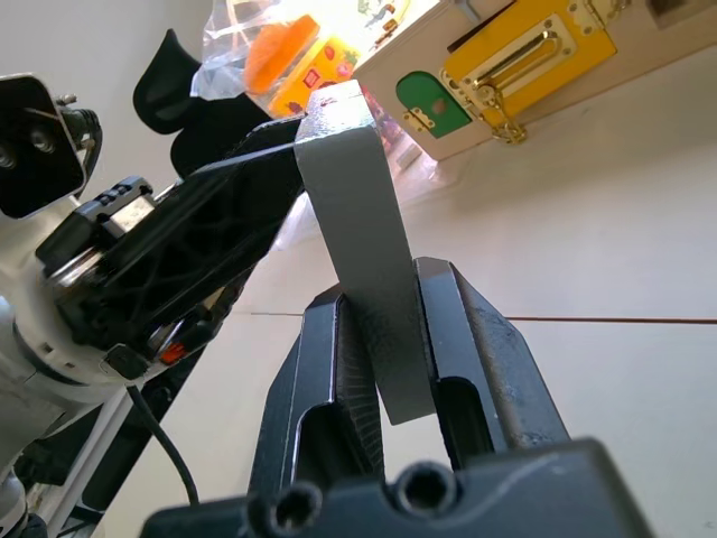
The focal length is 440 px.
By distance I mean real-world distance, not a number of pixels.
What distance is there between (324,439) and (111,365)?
4.37 inches

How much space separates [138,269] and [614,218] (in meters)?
0.245

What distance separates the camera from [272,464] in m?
0.060

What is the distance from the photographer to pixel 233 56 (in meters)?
0.487

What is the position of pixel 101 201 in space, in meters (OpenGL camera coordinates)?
(-0.082, 0.020, -0.137)

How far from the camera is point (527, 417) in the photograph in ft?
0.186

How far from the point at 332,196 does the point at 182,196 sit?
5.5 centimetres

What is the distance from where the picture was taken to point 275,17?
1.528 feet

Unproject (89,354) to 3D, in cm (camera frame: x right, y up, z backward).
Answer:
(-8.9, -3.0, -14.1)

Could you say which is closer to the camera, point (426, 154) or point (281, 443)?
point (281, 443)

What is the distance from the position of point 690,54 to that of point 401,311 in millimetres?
310

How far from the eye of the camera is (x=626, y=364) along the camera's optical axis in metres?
0.195

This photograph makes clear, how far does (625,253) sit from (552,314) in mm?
49

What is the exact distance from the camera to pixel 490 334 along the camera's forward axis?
68mm

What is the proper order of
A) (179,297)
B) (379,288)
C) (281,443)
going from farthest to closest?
(179,297) > (379,288) > (281,443)

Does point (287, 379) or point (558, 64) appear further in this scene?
point (558, 64)

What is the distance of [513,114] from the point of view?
34.0cm

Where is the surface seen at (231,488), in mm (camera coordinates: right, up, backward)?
(-98, -170, -330)

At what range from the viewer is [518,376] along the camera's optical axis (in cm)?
6.2

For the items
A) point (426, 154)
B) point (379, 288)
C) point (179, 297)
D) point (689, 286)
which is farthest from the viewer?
point (426, 154)

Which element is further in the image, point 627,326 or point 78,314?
point 627,326

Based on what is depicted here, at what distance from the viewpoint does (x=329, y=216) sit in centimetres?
8.2

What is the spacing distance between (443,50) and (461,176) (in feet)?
0.355
